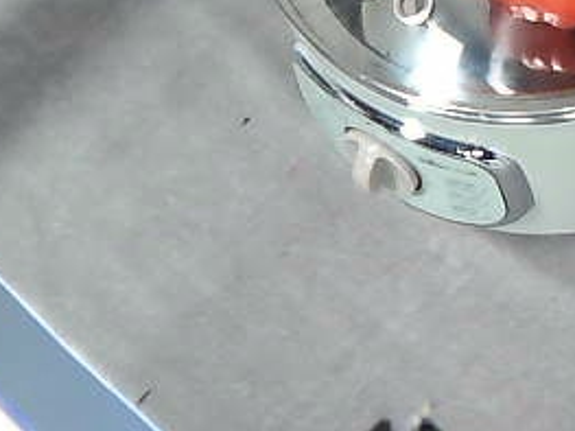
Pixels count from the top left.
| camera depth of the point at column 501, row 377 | 45.5cm. |
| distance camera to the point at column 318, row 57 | 39.8cm. |
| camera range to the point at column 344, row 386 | 47.8cm. |
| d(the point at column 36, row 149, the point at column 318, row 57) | 24.3cm. |
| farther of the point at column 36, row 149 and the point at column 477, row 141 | The point at column 36, row 149. |
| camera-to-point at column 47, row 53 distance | 60.8cm. |
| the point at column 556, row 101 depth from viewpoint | 35.2cm. |
